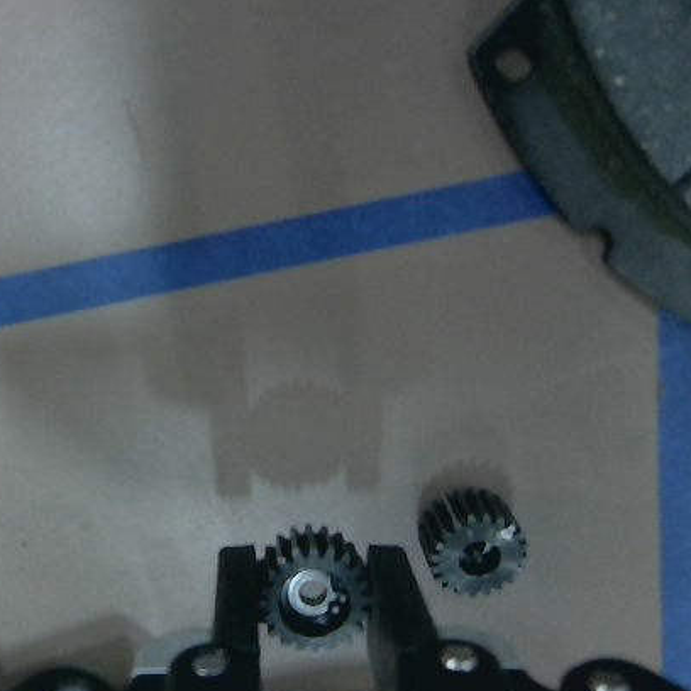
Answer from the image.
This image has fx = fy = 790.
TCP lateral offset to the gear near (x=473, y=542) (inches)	right 1.4
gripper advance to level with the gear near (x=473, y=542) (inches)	0.5
